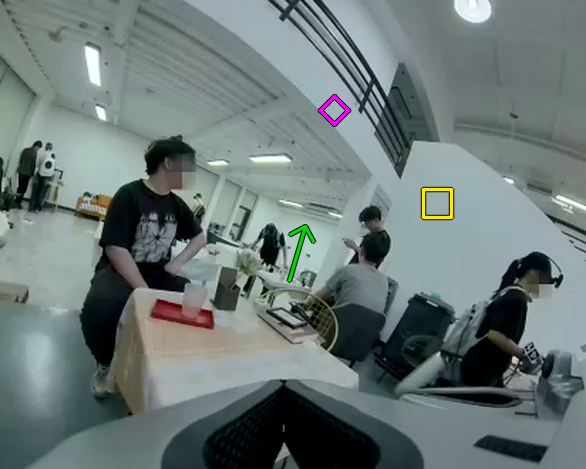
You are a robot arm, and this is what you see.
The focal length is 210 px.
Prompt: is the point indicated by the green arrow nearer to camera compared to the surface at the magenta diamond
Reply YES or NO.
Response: NO

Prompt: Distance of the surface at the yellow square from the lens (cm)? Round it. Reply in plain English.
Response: Somewhere near 315 centimeters.

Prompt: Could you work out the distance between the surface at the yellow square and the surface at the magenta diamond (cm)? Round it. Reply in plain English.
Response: Best guess: 217 centimeters.

